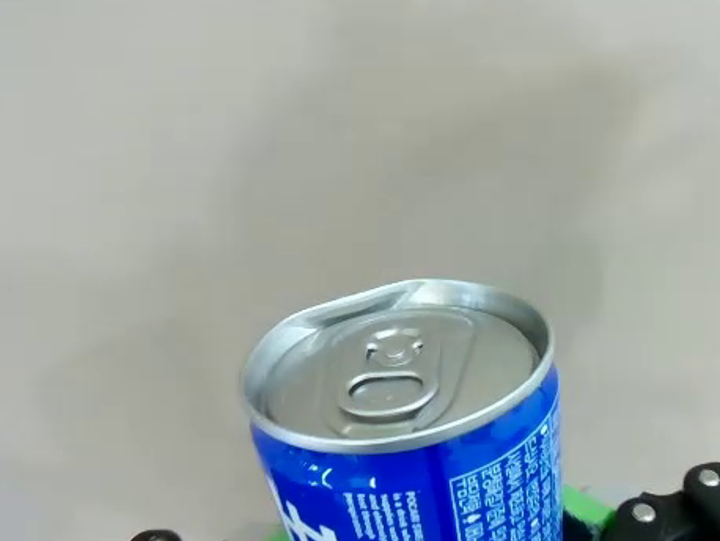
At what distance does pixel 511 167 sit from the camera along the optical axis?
176 millimetres

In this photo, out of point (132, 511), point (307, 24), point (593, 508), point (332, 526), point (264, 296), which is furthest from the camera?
point (132, 511)

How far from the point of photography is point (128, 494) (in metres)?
0.209

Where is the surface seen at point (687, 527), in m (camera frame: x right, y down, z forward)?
(0.065, 0.051, 0.092)

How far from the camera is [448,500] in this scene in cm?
7.9

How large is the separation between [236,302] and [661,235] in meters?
0.154

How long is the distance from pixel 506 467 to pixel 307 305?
0.376 feet

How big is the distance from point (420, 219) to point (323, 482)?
4.43 inches

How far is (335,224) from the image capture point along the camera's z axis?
17.8cm

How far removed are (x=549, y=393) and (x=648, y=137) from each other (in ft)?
0.431

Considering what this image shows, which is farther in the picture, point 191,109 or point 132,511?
point 132,511

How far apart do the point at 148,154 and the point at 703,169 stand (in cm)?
19.2

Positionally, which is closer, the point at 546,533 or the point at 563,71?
the point at 546,533

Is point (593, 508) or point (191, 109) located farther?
point (191, 109)

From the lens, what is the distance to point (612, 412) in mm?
221

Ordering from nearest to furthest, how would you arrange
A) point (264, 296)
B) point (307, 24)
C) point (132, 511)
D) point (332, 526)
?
1. point (332, 526)
2. point (307, 24)
3. point (264, 296)
4. point (132, 511)

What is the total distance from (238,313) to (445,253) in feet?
0.233

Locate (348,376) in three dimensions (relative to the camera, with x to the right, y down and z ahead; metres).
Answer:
(-0.002, 0.017, 0.093)

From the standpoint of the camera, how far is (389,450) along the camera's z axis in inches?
3.07

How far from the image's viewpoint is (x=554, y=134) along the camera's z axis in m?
0.174

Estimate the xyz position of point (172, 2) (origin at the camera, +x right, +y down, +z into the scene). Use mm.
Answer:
(-55, -77, 147)

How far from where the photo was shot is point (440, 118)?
0.552 feet

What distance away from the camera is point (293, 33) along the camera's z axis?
15.4 cm
